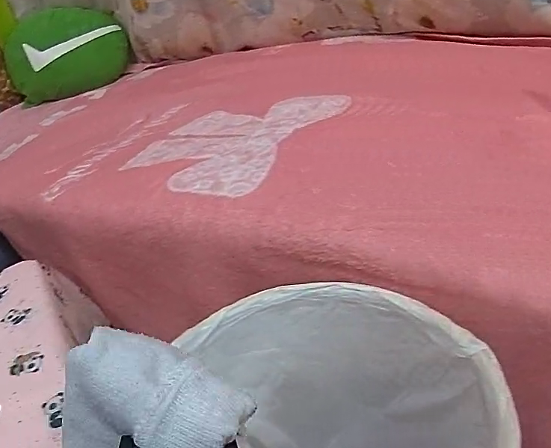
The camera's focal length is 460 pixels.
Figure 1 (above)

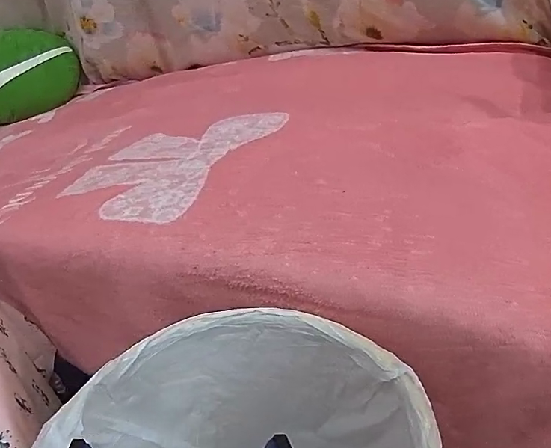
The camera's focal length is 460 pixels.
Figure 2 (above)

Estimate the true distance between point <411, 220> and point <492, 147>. roughly 16 centimeters
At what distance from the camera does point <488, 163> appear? roughly 41 centimeters
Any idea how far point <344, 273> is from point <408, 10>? roughly 67 centimeters
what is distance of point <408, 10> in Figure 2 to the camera roughly 78 centimeters
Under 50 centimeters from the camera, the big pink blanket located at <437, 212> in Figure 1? yes
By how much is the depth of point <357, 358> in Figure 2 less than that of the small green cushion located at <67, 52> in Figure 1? 84 centimeters
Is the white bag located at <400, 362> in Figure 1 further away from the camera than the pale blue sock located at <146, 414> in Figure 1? yes
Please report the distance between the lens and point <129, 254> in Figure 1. roughly 48 centimeters
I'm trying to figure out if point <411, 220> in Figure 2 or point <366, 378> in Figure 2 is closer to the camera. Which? point <366, 378> in Figure 2
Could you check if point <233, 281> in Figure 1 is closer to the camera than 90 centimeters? yes
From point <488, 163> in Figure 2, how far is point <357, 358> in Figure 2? roughly 24 centimeters
